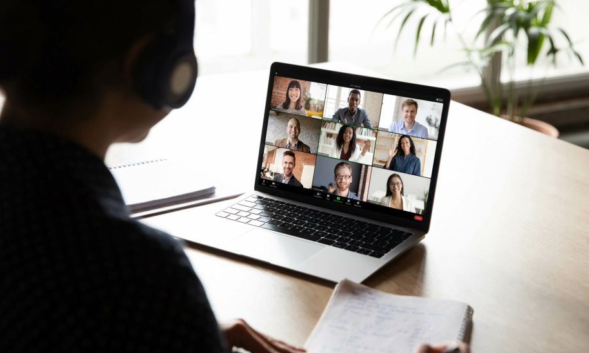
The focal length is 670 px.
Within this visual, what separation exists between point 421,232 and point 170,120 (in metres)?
0.84

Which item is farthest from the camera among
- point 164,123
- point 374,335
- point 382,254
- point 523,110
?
point 523,110

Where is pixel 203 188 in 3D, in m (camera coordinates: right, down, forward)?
(-0.17, 0.02, 1.27)

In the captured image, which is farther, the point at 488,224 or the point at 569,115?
the point at 569,115

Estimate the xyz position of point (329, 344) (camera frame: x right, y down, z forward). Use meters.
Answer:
(0.04, 0.21, 0.84)

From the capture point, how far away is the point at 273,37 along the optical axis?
10.3 ft

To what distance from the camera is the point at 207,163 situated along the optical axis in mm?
1443

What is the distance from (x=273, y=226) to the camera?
1.14m

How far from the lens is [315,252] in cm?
106

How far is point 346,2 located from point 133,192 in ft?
7.23

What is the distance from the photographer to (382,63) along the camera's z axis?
3.51 m

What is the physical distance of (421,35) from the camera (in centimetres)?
355

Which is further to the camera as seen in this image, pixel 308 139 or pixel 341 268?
pixel 308 139

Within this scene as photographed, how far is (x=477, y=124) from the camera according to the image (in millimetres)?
1728

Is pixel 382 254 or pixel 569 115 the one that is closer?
pixel 382 254

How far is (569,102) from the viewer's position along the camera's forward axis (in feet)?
12.8

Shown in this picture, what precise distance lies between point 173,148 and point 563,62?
3.27 meters

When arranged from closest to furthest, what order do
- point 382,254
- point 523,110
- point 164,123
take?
point 382,254 → point 164,123 → point 523,110

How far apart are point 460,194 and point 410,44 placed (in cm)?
237

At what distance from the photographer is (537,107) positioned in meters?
3.80

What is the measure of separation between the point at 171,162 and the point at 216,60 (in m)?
1.80

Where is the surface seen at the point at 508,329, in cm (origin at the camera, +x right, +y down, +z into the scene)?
(28, 20, 87)

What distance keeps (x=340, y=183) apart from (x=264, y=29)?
6.80 ft
